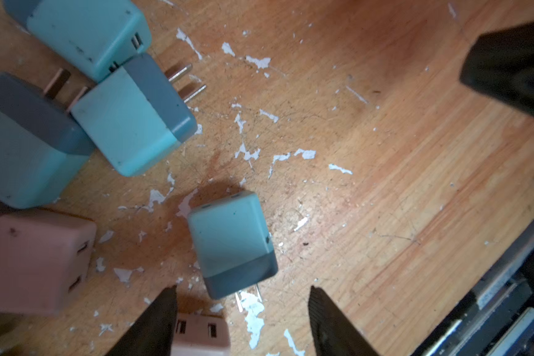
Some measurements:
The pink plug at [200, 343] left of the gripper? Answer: Yes.
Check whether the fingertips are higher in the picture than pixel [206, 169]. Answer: No.
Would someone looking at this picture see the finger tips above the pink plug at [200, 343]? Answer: Yes.
